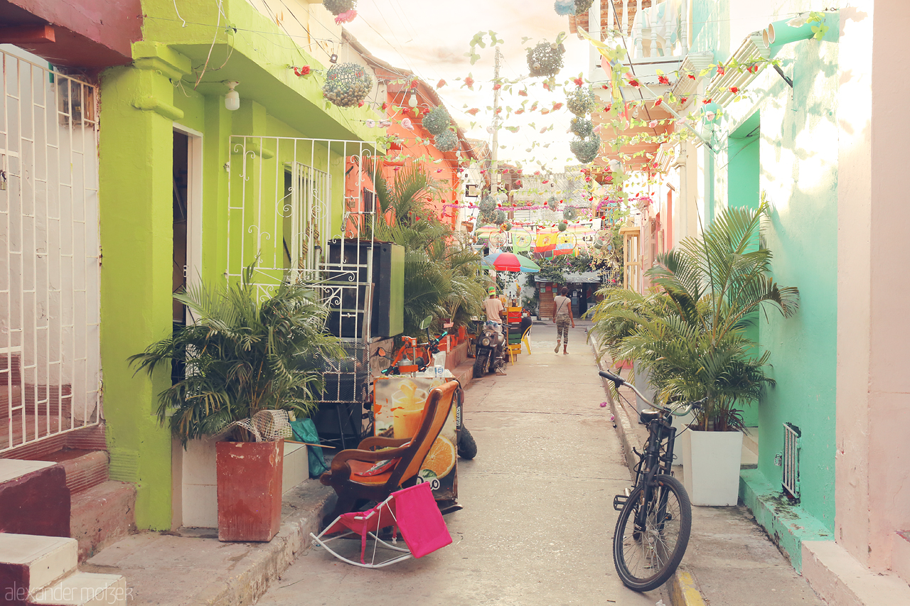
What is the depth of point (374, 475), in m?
4.617
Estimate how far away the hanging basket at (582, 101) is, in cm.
647.7
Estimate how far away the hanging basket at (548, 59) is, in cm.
555.5
